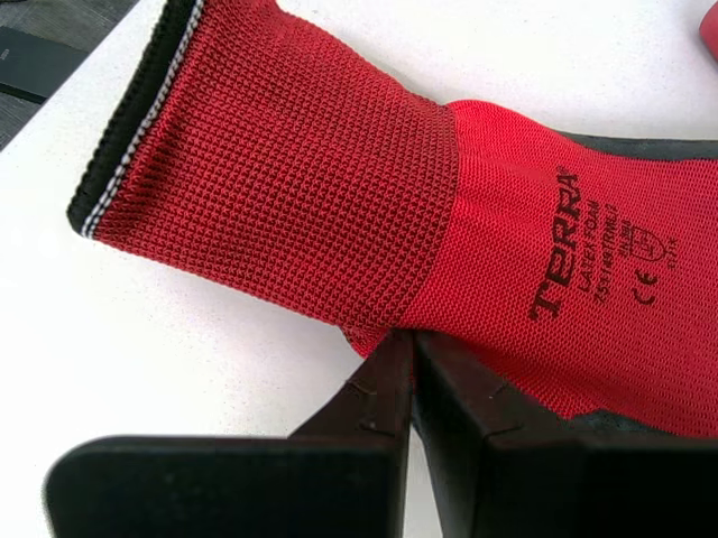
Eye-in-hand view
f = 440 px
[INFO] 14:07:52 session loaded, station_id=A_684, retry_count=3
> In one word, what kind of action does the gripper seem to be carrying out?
Grasping
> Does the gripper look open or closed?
The gripper looks closed.
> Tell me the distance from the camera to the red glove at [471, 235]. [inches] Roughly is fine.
4 inches from the camera.
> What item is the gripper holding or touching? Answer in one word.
Glove
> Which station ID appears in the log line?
Station ID A_684
